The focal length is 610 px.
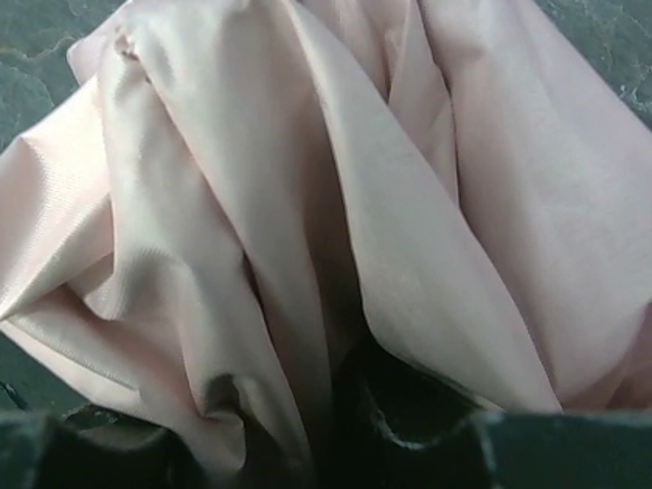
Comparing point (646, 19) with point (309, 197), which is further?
point (646, 19)

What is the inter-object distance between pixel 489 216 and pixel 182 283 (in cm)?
4.2

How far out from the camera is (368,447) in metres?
0.07

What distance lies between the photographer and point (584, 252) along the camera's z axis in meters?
0.08

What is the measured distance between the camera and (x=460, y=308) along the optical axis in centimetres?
7.3

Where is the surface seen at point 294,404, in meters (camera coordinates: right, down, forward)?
(-0.004, 0.020, 0.077)

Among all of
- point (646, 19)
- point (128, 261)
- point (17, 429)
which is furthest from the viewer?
point (646, 19)

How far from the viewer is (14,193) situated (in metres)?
0.08

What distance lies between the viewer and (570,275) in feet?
0.26

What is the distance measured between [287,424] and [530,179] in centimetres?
4.4

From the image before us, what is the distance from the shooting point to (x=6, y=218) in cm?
7.4

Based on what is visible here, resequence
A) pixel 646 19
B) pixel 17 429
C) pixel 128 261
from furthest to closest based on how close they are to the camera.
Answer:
1. pixel 646 19
2. pixel 128 261
3. pixel 17 429

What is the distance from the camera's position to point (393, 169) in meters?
0.07

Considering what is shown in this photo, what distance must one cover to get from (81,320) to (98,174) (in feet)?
0.06

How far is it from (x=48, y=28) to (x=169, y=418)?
0.49 m

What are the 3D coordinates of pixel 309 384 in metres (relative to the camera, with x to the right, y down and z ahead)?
(-0.002, 0.018, 0.081)

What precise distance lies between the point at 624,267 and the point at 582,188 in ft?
0.04

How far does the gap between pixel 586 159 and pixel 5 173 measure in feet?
0.25

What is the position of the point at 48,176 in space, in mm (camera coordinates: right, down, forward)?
(-37, -9, 78)

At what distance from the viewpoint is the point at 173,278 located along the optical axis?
0.225 feet

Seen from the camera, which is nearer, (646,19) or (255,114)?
(255,114)

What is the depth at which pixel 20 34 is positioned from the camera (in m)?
0.48
